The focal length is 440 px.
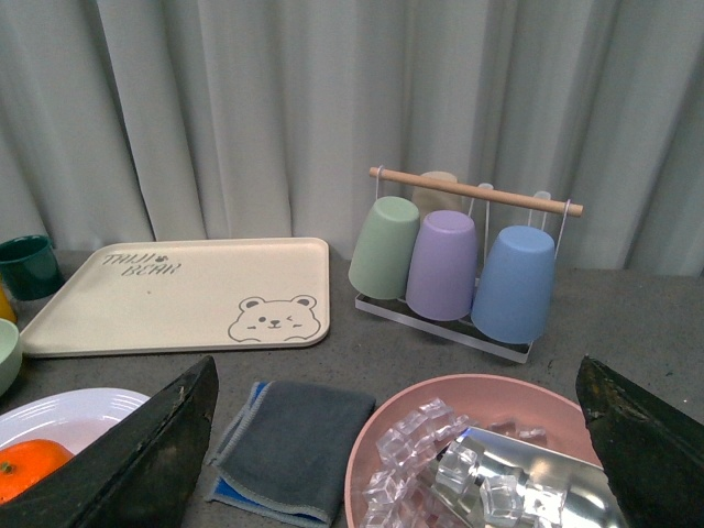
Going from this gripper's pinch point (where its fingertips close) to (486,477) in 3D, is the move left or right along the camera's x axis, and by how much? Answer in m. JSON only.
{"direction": "right", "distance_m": 0.084}

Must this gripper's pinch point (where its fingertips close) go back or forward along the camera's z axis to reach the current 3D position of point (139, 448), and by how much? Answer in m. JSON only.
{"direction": "back", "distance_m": 0.030}

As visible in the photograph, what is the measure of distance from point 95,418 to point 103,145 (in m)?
0.412

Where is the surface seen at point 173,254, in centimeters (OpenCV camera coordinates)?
(-29.8, -2.5, 72.6)

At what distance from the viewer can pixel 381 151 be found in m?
0.636

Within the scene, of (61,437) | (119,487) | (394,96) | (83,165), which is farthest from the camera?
(83,165)

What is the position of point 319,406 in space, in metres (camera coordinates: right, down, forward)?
(-0.033, 0.136, 0.435)

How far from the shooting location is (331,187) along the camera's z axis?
68.0 cm

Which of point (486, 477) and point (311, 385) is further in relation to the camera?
point (311, 385)

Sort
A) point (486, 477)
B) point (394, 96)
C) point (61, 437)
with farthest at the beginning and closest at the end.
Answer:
1. point (394, 96)
2. point (61, 437)
3. point (486, 477)

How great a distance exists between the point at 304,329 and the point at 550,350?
306 mm

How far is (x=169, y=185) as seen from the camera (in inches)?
26.56

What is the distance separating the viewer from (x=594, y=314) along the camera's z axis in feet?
1.965

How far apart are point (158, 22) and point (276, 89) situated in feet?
0.546

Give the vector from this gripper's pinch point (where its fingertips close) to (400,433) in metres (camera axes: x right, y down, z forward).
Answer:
(0.029, 0.104, 0.235)

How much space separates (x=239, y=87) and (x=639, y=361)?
0.615m

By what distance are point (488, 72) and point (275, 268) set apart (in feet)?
1.361

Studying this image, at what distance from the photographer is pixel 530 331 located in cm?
45.7

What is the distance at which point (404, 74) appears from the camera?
1.971 ft

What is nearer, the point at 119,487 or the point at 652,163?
the point at 119,487

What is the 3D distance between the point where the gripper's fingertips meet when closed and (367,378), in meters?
0.405

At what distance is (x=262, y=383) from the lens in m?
0.465

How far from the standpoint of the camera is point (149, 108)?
599mm

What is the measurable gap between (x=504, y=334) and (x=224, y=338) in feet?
1.084

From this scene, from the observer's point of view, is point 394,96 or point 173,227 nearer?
point 394,96

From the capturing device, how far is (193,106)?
63.3 cm

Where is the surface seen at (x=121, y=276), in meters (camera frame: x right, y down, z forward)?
(-0.355, 0.011, 0.671)
